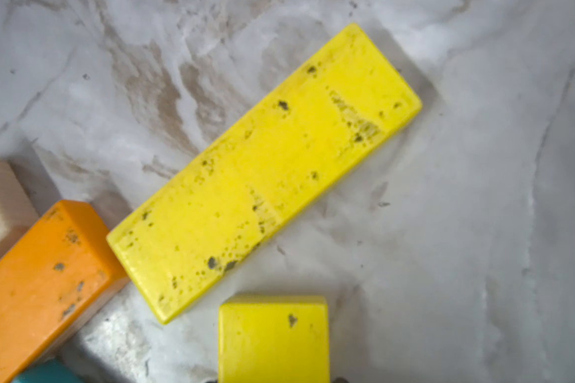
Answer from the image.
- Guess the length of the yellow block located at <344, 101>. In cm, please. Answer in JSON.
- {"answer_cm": 8.7}
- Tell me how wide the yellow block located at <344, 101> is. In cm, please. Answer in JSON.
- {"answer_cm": 2.8}
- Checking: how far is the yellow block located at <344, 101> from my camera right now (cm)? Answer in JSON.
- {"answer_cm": 8.7}
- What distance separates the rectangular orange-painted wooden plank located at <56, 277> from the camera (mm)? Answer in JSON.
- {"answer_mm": 95}
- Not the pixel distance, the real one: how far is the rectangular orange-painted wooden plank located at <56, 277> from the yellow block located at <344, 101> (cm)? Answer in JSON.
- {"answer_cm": 9.2}
